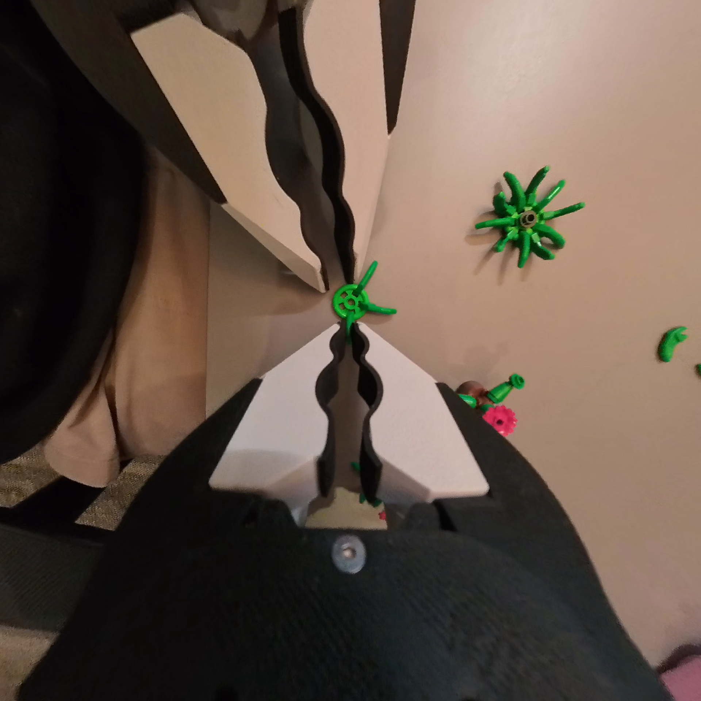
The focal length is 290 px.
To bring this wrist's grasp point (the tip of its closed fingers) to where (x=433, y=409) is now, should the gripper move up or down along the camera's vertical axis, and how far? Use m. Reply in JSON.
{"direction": "down", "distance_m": 0.031}

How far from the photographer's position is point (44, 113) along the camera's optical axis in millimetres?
123

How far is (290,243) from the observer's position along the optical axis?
0.116 metres

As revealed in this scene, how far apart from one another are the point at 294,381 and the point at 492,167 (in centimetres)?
14.1

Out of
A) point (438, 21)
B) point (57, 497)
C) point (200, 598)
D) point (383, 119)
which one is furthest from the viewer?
point (57, 497)

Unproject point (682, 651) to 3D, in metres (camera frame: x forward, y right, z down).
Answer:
(0.190, 0.215, 0.195)

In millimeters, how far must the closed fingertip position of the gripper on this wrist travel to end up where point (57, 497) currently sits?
370

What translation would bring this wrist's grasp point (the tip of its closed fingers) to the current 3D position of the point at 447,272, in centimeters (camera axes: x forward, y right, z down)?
(0.1, 5.1, -2.6)

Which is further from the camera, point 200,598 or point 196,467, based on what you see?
point 196,467

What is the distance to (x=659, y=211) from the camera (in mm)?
143

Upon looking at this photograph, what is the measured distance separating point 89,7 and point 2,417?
22.3 cm

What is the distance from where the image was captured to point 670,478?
169 millimetres

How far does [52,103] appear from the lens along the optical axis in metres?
0.125

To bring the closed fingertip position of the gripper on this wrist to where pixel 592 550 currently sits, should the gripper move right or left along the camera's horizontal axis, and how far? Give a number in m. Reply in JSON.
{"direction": "right", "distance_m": 0.148}

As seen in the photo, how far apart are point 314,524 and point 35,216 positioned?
212 mm

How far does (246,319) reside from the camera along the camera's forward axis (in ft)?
0.534

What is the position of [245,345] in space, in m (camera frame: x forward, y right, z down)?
(0.165, -0.059, -0.003)

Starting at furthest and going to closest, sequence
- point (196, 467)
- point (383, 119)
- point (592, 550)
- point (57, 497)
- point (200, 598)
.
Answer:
point (57, 497) → point (592, 550) → point (383, 119) → point (196, 467) → point (200, 598)

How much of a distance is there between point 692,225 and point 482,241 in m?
0.100

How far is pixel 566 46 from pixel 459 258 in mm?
100

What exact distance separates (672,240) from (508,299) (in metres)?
0.082

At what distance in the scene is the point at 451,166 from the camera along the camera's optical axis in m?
0.144

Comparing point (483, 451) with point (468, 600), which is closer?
point (468, 600)

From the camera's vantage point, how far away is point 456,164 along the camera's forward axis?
0.144 meters

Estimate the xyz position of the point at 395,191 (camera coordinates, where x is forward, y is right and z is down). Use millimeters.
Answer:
(147, 23, -80)

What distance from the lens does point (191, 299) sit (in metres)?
0.197

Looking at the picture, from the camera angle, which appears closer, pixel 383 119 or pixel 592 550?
pixel 383 119
